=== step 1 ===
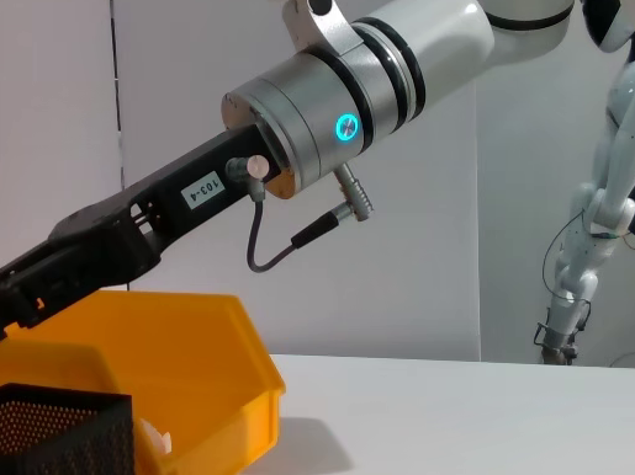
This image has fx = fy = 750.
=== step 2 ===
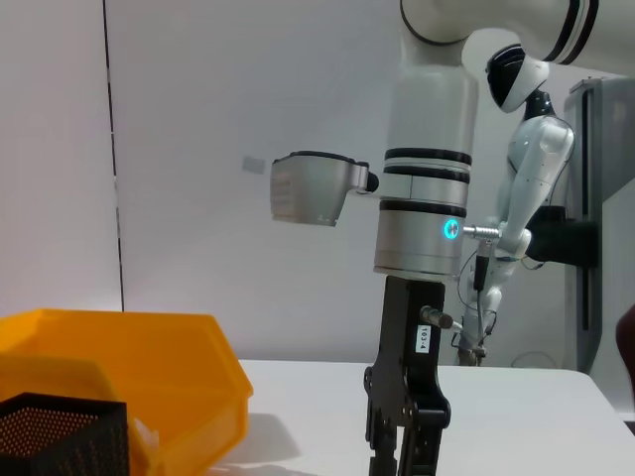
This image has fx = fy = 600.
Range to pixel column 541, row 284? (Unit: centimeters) Around 242.2 centimetres
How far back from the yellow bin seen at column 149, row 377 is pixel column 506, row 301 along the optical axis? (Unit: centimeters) Around 193.6 centimetres
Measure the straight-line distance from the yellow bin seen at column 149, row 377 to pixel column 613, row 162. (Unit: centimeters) Around 161.4 centimetres
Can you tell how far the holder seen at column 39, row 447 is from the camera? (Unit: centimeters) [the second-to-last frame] Around 29.1 centimetres
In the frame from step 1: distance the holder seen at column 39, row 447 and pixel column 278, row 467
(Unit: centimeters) Around 25.6 centimetres
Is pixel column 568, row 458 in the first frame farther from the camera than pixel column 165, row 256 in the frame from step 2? No
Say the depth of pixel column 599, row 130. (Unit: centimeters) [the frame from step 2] Around 174.9 centimetres
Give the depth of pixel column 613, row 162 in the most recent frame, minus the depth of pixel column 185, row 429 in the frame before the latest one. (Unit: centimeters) 122.2 centimetres
